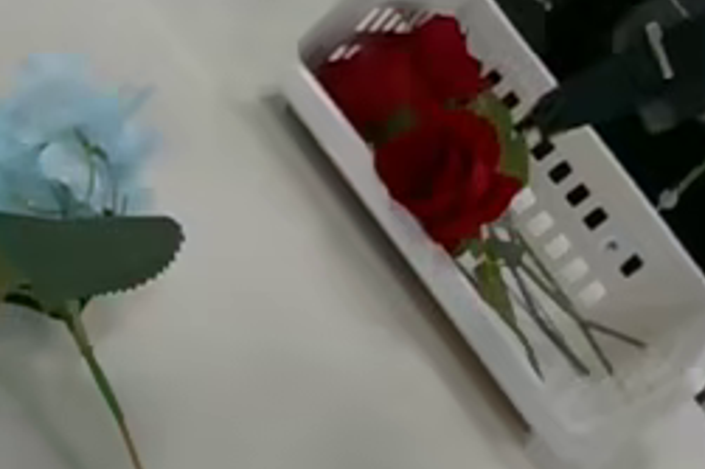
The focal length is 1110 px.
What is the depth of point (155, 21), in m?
0.73
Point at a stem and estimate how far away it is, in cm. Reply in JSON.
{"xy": [77, 332], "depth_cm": 45.1}
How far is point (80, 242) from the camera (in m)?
0.36
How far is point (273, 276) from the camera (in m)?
0.65
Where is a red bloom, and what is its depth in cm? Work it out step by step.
Position in the image: (453, 175)
Edge pixels: (416, 125), (487, 220)
Apparent span = √((487 − 416)² + (220 − 125)²) = 119 px
Actual span ≈ 7.8 cm
Depth = focal length × actual span / apparent span = 1110 × 7.8 / 119 = 72.8 cm
